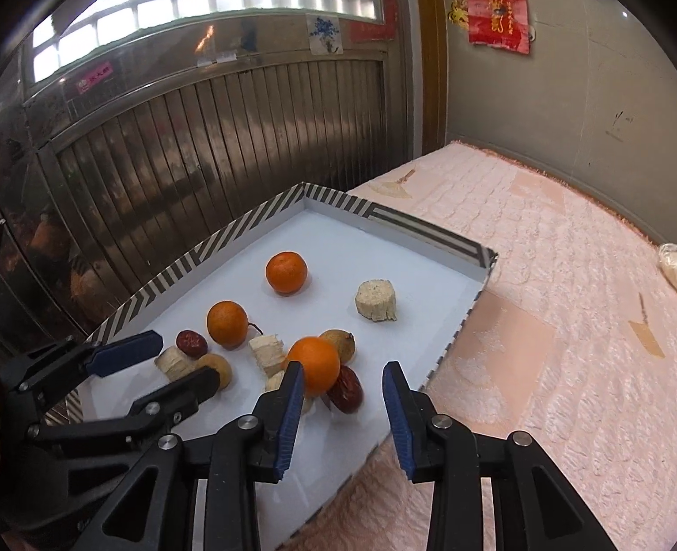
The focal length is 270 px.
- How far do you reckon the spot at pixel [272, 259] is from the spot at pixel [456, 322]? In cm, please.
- 15.1 centimeters
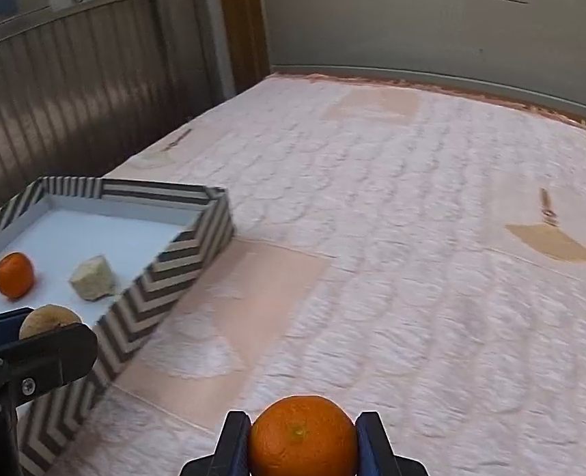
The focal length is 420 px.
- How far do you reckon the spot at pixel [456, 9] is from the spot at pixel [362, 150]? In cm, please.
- 43.3 centimeters
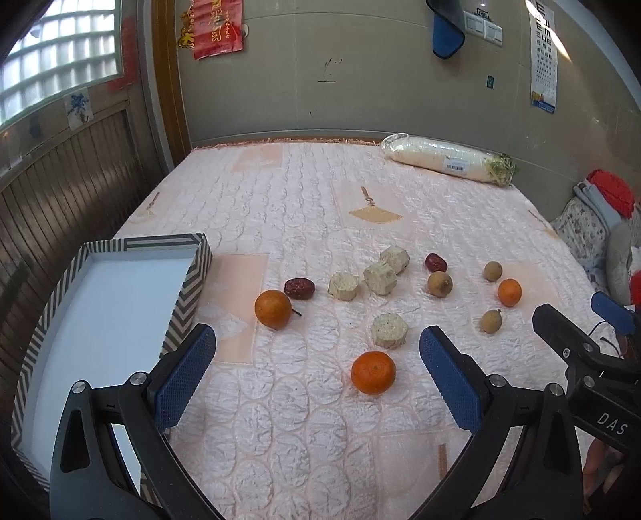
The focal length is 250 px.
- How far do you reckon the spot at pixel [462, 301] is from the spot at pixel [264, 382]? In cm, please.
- 21.1 centimeters
